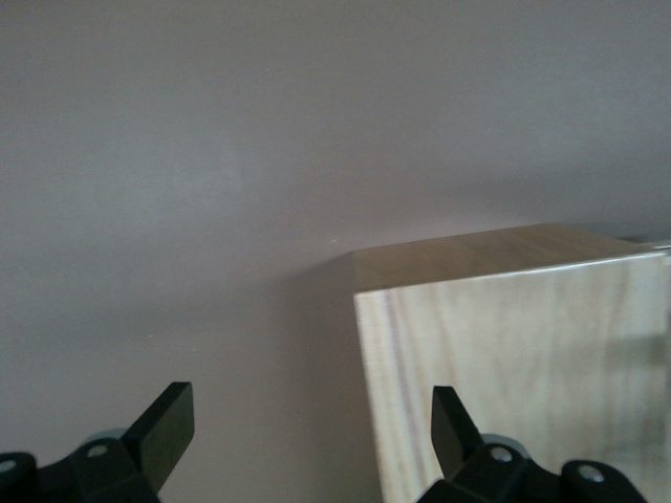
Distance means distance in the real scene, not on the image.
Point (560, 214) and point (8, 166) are 74.9 centimeters apart.
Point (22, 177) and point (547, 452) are 71.2 centimeters apart.
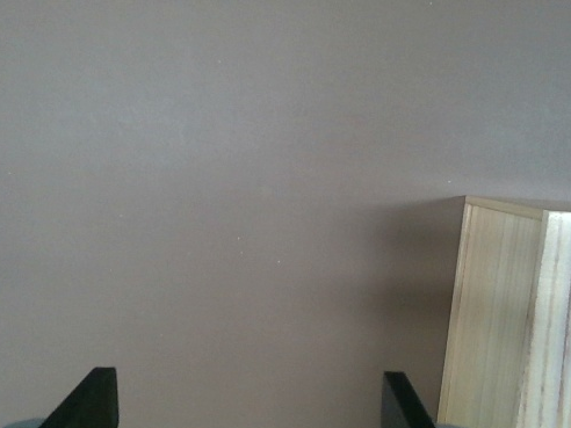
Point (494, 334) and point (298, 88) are 39.3 centimeters apart.
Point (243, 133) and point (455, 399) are 46.7 centimeters apart.
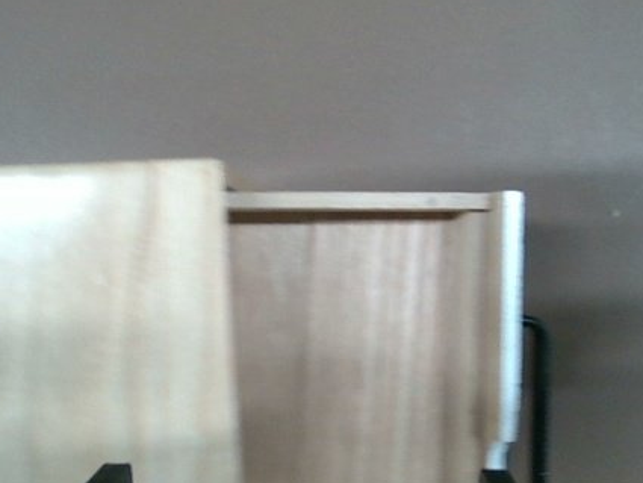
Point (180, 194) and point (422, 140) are 27.1 centimeters apart.
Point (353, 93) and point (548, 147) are 17.4 centimeters apart.
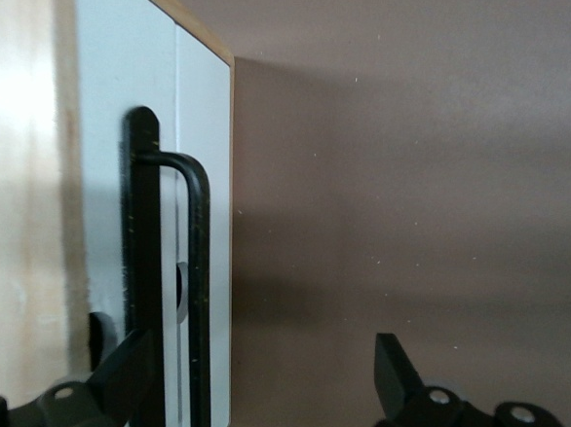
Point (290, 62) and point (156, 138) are 17.5 centimeters apart.
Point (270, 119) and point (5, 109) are 21.8 centimeters apart.
